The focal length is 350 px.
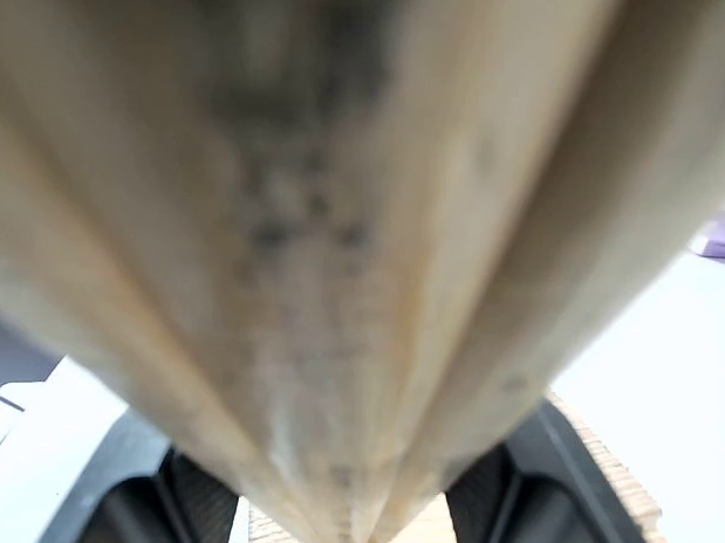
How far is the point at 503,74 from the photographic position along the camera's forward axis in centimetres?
3.5

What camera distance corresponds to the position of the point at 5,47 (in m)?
0.034

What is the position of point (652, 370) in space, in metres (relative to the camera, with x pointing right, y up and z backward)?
(0.273, -0.094, -0.341)

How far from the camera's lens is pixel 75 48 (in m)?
0.034

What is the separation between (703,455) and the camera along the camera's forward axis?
260 mm

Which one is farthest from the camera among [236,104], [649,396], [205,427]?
[649,396]

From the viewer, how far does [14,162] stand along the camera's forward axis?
3.4 cm

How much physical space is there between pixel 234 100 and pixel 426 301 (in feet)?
0.094

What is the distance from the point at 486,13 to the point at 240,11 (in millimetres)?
23

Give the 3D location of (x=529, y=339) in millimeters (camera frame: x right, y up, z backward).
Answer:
(22, -9, -48)

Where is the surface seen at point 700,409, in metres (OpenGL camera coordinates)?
(0.284, -0.116, -0.301)

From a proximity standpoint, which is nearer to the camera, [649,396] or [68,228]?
[68,228]

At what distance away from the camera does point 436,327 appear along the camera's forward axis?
46 mm

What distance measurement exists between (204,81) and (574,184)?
0.037 meters

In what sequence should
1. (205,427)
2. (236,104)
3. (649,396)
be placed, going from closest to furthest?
(236,104) < (205,427) < (649,396)

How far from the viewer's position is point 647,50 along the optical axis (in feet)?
0.114

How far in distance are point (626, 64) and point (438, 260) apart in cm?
2.4

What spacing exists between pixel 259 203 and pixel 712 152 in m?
0.044

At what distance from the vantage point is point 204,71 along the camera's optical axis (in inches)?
1.31

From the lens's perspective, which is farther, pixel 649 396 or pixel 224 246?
pixel 649 396

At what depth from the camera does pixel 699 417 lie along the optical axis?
29.3 centimetres

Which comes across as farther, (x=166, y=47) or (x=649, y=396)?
(x=649, y=396)

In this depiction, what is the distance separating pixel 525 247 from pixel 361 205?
0.067 ft
